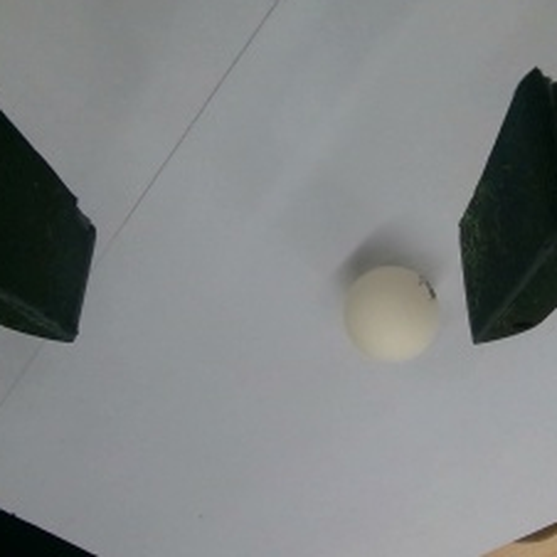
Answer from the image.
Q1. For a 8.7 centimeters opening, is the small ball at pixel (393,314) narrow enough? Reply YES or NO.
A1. YES

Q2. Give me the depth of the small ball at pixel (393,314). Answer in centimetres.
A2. 20.8

